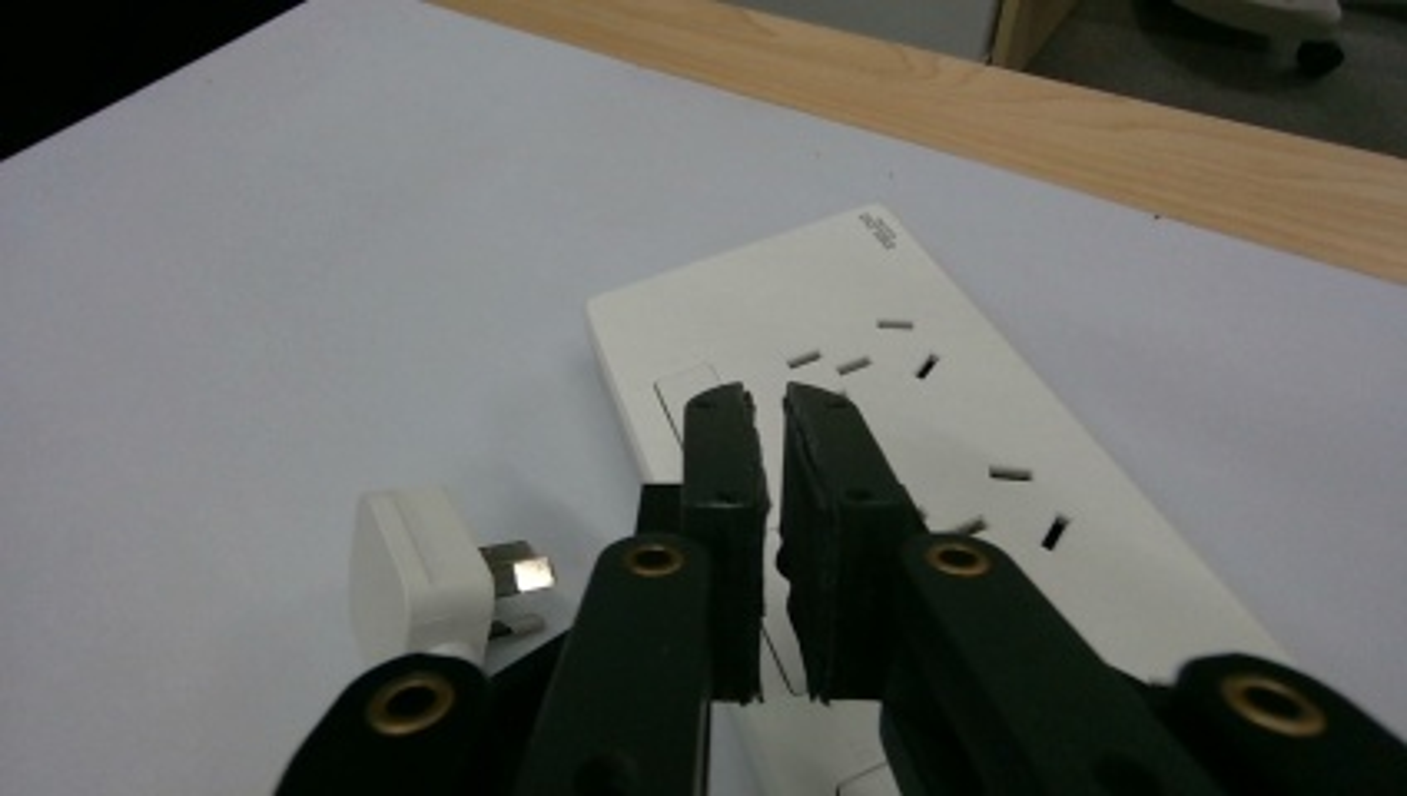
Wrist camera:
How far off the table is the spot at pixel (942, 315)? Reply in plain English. Its height is 25 mm.
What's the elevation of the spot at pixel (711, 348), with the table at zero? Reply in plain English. It's 25 mm up.
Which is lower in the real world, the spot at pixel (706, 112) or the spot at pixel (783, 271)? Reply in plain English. It's the spot at pixel (706, 112).
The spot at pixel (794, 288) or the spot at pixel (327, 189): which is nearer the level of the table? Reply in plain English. It's the spot at pixel (327, 189).
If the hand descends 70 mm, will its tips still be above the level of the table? no
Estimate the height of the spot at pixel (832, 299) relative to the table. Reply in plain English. Its height is 25 mm.
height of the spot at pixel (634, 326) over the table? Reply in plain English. It's 25 mm up.
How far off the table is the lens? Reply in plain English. It's 151 mm up.
